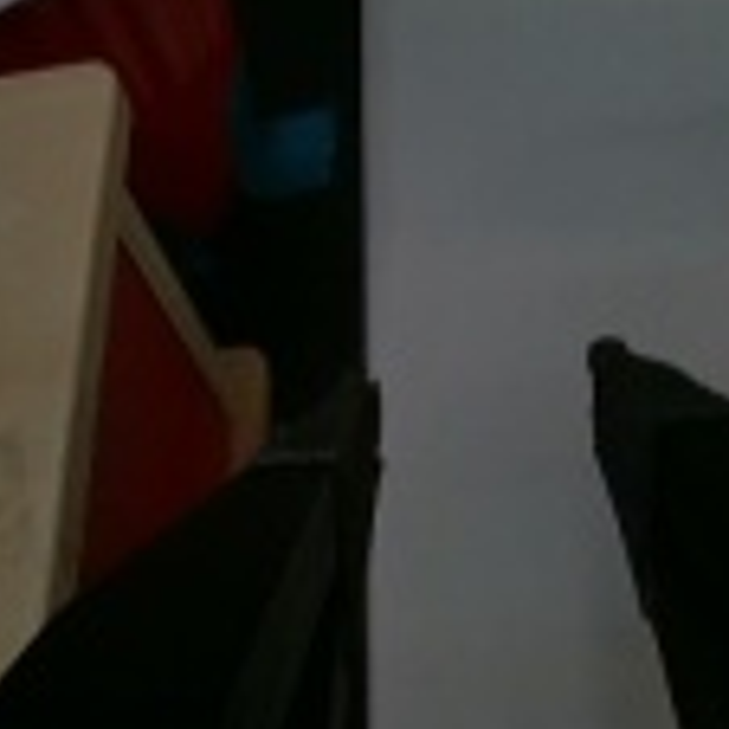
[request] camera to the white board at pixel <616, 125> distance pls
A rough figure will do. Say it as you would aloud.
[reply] thirty centimetres
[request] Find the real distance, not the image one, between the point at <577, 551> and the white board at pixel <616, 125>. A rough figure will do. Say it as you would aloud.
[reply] ten centimetres
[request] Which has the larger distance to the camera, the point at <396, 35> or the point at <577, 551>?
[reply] the point at <396, 35>
